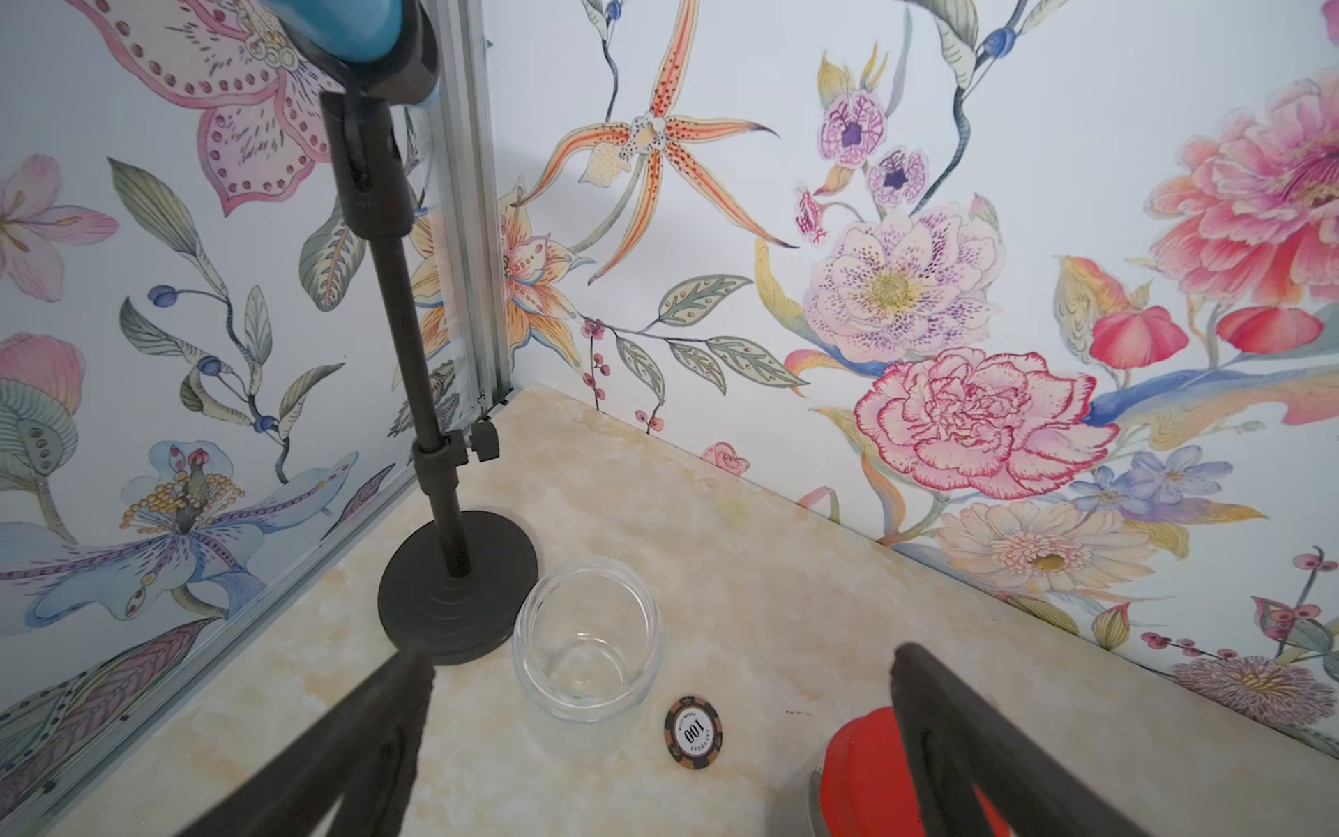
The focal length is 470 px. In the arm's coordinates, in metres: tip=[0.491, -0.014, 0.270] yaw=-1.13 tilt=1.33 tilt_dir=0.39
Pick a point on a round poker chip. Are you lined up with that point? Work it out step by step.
Round poker chip: pixel (692, 731)
Where the gripper would land if lowered straight down: below the image
Error right in the image ≈ 0.063 m
Error up in the image ≈ 0.066 m
Image right, in the arm's axes = (cos(yaw), sin(yaw)) = (cos(-1.13), sin(-1.13)) = (0.427, -0.904)
Image up, in the arm's axes = (-sin(yaw), cos(yaw)) = (0.904, 0.427)
Move = error right × image right + error up × image up = 0.063 × (0.427, -0.904) + 0.066 × (0.904, 0.427) = (0.087, -0.029) m
Target = tip + move = (0.491, -0.014) + (0.087, -0.029) = (0.578, -0.043) m
Length of the move = √(0.087² + (-0.029)²) = 0.092 m
Lined up (within 0.02 m)? 0.092 ≥ 0.02, so no
